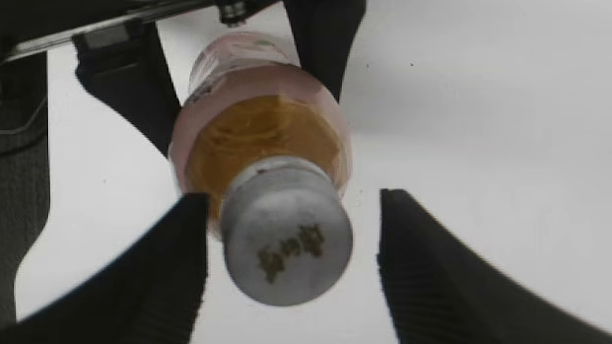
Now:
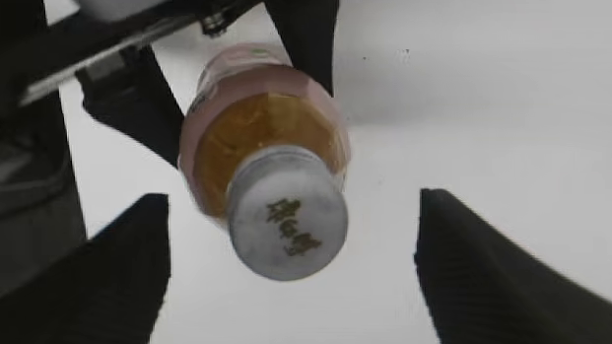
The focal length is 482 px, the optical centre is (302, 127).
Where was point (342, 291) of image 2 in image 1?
hidden
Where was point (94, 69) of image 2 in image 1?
[93, 37]
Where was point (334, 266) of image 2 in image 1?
hidden
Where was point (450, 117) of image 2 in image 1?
[446, 138]
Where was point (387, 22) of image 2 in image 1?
[398, 32]
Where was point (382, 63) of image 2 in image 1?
[387, 73]
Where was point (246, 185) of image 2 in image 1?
[250, 201]
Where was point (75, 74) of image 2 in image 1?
[72, 39]
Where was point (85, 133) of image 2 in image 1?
[69, 101]
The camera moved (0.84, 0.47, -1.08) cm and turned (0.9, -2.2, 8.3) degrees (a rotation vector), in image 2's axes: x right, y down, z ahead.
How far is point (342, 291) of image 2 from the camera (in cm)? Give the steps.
Match in image 1: hidden, so can't triangulate
Depth: about 36.7 cm
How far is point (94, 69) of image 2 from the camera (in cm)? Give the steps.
Match in image 1: (93, 37)
Lens distortion: small
With the camera's turn undone = (93, 37) rotated by (-0.9, 2.2, -8.3) degrees = (105, 75)
Shift in x = 105 - 94 = 11 px
Pixels from centre = 105 - 302 = -197 px
Depth = (focal length * move right - pixels from centre * move ahead) / shift = (482 * 0.84 - (-197) * (-1.08)) / 11 = (404.88 - 212.76) / 11 = 192.12 / 11 = 17.5 cm
